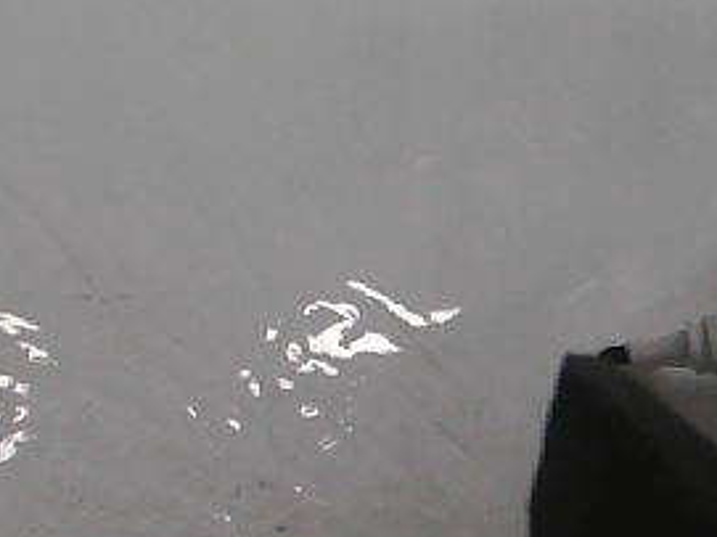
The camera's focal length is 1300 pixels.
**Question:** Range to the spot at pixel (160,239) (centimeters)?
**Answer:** approx. 27.6cm

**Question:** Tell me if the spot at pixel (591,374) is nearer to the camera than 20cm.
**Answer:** yes

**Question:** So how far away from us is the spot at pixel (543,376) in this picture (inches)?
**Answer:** approx. 13.1in

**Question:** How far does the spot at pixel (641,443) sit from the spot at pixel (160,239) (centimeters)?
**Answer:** approx. 18.5cm

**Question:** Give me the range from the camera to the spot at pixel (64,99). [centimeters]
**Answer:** approx. 26.5cm

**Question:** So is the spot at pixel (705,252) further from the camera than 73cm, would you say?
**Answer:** no

